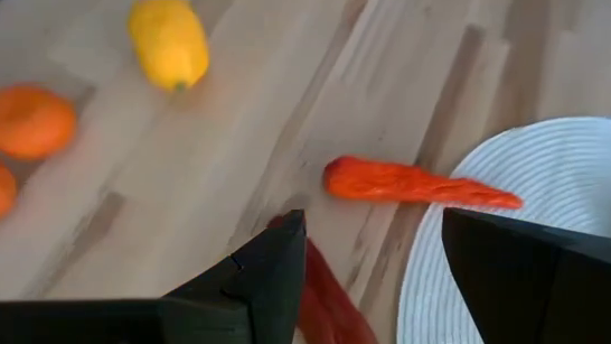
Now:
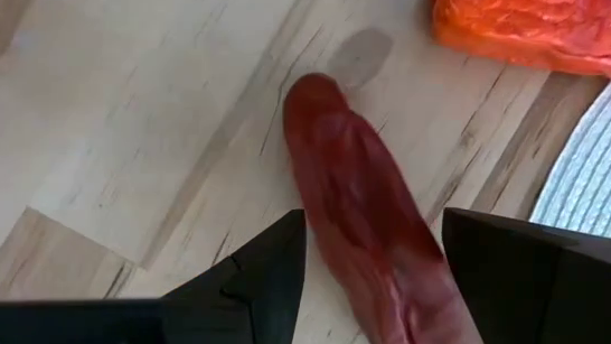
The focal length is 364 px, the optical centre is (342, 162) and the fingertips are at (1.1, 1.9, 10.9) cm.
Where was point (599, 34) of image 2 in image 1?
[409, 184]
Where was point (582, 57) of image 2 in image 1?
[404, 196]
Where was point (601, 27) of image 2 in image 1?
[409, 180]
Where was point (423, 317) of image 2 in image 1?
[346, 337]
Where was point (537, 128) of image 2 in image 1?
[397, 234]
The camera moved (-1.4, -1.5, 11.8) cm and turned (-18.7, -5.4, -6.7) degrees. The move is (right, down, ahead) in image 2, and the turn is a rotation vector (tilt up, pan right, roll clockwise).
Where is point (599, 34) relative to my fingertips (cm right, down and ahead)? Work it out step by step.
Match in image 1: (409, 184)
Lens distortion: small
Without the rotation = (409, 184) rotated by (18.7, 5.4, 6.7) degrees = (452, 73)
Parallax in x = 452 − 599 = -147 px
Pixels from centre = 452 − 342 = 110 px
Depth = (focal length × move right − pixels from centre × move ahead) ÷ parallax = (364 × (-1.4) − 110 × 11.8) ÷ (-147) = (-509.6 − 1298) ÷ (-147) = -1807.6 ÷ (-147) = 12.3 cm
Right of the camera = (x − centre x) × depth ÷ focal length = (599 − 342) × 12.3 ÷ 364 = 8.7 cm
Down from the camera = (y − centre y) × depth ÷ focal length = (34 − 162) × 12.3 ÷ 364 = -4.3 cm
From the fingertips = (right, down, depth) − fingertips = (8.7, -4.3, 12.3) − (1.1, 1.9, 10.9) = (7.6, -6.2, 1.4) cm
Between the fingers? no
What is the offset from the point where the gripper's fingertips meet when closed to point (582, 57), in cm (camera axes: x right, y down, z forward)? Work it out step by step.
Match in image 1: (404, 196)
Lens distortion: small
Without the rotation = (404, 196) rotated by (18.7, 5.4, 6.7) degrees = (444, 85)
Parallax in x = 444 − 582 = -138 px
Pixels from centre = 444 − 342 = 102 px
Depth = (focal length × move right − pixels from centre × move ahead) ÷ parallax = (364 × (-1.4) − 102 × 11.8) ÷ (-138) = (-509.6 − 1203.6) ÷ (-138) = -1713.2 ÷ (-138) = 12.4 cm
Right of the camera = (x − centre x) × depth ÷ focal length = (582 − 342) × 12.4 ÷ 364 = 8.2 cm
Down from the camera = (y − centre y) × depth ÷ focal length = (57 − 162) × 12.4 ÷ 364 = -3.6 cm
From the fingertips = (right, down, depth) − fingertips = (8.2, -3.6, 12.4) − (1.1, 1.9, 10.9) = (7.1, -5.5, 1.5) cm
Between the fingers? no
